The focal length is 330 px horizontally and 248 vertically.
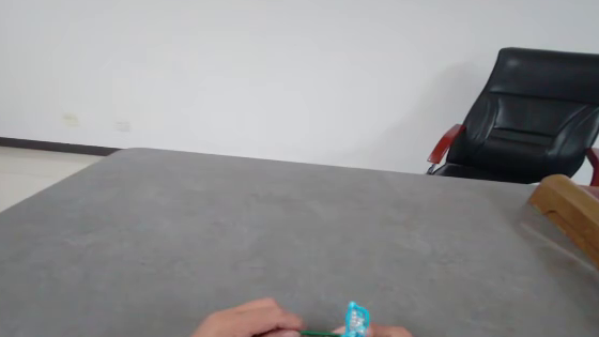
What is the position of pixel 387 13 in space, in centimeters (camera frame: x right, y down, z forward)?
(52.6, -118.6, 200.7)

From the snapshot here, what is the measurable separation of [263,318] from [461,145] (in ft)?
5.230

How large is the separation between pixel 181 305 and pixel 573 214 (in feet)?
2.079

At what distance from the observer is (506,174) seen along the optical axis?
146.1 centimetres

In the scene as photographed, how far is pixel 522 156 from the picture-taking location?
1.465m

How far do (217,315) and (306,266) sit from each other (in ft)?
0.613

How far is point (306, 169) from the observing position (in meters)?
0.809

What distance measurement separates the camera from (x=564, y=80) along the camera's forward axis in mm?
1390

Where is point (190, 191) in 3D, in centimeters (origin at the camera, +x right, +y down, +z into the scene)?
(-20.8, 6.2, 65.2)

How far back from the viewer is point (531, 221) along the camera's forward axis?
58.3cm

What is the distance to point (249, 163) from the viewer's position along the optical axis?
0.823m

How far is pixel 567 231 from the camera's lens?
55.1 cm

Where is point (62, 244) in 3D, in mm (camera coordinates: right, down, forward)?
(-337, 145, 484)

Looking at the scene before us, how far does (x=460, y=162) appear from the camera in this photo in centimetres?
158.0

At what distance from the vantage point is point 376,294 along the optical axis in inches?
15.61
